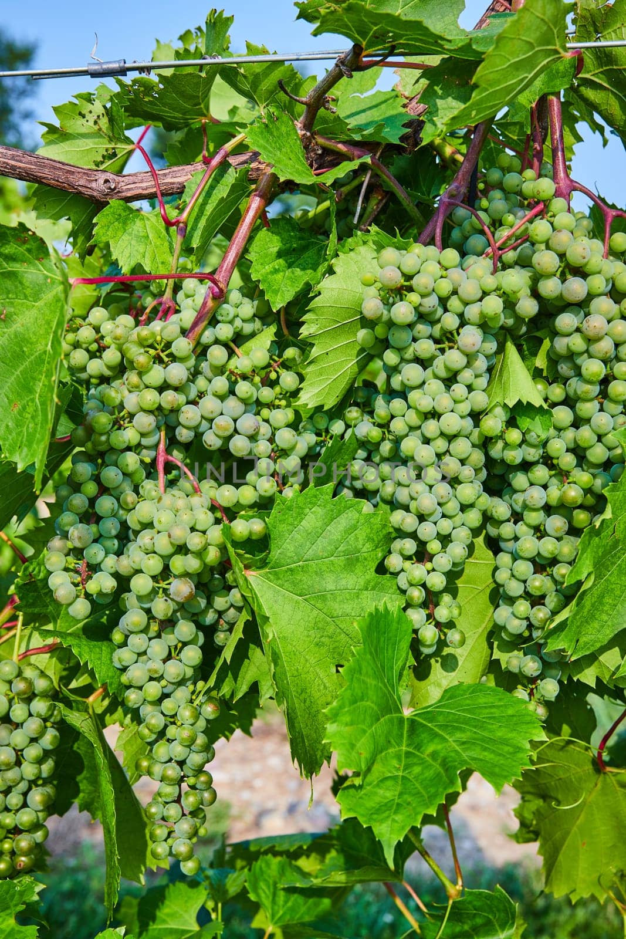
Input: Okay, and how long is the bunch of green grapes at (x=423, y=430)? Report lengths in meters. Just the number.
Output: 0.187
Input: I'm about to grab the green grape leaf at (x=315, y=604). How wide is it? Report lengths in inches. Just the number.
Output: 2.9
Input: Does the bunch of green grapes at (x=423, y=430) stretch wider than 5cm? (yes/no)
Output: Yes.
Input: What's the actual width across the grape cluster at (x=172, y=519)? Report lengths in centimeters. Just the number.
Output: 9.7
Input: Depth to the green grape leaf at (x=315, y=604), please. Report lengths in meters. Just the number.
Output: 0.543
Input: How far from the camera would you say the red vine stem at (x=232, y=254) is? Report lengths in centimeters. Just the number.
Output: 56.7
